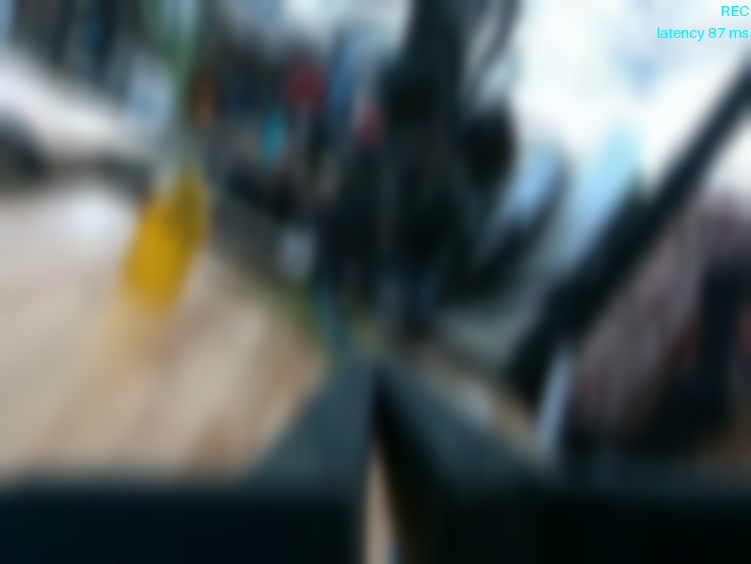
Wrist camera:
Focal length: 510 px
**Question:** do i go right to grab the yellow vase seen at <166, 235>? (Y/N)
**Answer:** N

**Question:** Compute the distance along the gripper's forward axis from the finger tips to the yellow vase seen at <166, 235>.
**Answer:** 38.0 cm

